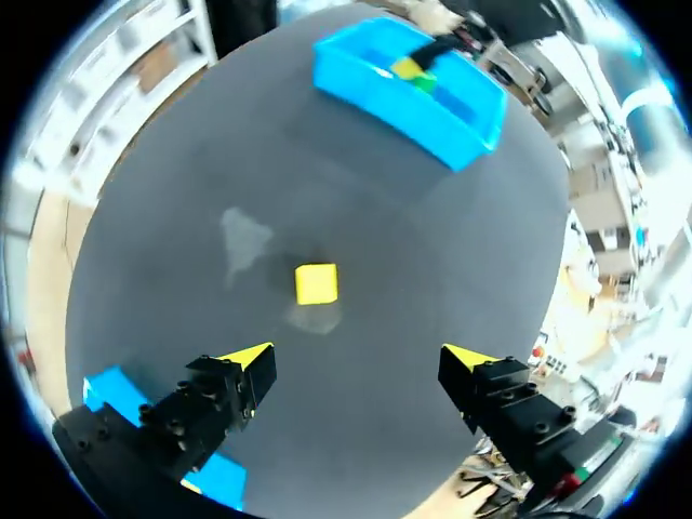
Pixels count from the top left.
camera range to the blue bin at (455,121): 18.2 centimetres
width across the yellow cube at (316,280): 3.4 centimetres
the yellow cube at (316,280) distance from viewpoint: 18.3 centimetres
